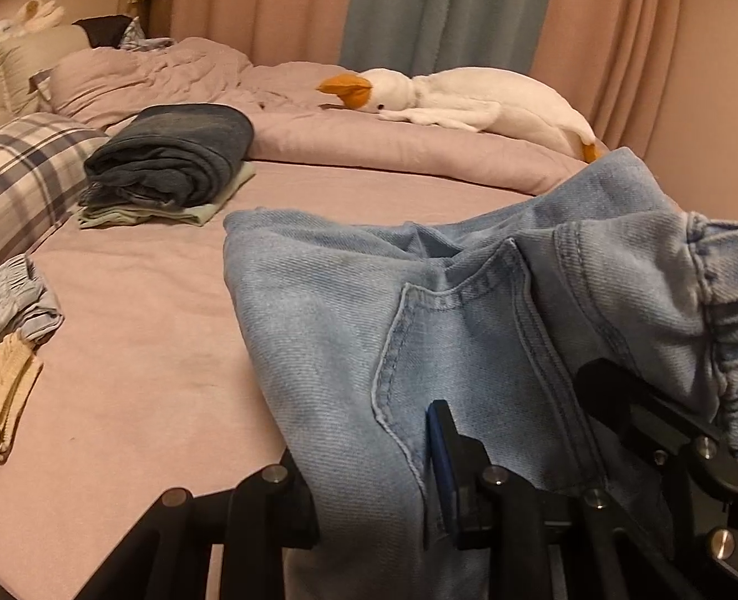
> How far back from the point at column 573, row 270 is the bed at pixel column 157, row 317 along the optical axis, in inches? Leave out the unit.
7
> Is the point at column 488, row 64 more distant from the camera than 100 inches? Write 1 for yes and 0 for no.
0
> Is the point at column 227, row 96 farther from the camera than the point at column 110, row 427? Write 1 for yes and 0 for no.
1
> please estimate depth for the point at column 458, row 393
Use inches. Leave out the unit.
5
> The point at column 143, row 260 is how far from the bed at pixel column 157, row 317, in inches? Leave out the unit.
4
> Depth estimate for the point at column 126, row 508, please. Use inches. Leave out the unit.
6
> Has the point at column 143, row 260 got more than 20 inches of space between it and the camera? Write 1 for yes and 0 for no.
0
